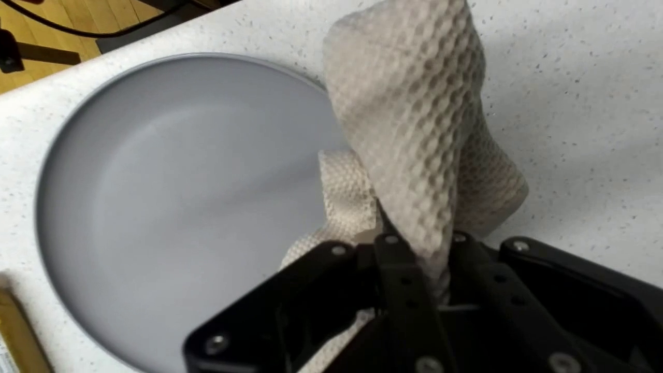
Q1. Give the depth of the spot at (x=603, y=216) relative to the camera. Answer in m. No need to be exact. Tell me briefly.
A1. About 0.30 m from the camera.

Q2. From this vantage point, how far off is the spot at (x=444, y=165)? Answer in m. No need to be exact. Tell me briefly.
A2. 0.12 m.

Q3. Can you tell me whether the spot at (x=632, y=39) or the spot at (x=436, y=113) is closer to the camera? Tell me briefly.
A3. The closer one is the spot at (x=436, y=113).

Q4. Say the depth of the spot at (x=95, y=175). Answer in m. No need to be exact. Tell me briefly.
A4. It's roughly 0.28 m from the lens.

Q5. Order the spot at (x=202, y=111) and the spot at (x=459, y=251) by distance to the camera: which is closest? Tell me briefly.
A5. Pretty sure it's the spot at (x=459, y=251).

